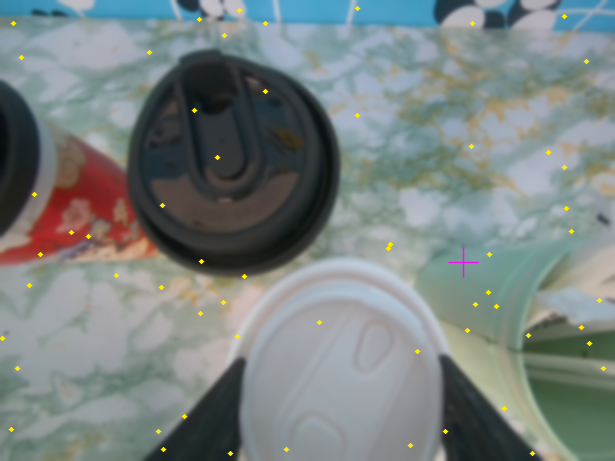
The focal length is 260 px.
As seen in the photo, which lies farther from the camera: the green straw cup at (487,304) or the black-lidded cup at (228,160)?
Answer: green straw cup
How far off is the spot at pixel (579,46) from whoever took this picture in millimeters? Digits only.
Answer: 302
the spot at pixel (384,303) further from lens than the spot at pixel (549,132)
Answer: no
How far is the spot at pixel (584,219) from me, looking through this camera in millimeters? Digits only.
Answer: 267
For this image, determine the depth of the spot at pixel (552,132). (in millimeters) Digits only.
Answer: 284
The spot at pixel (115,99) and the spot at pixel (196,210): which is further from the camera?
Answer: spot at pixel (115,99)
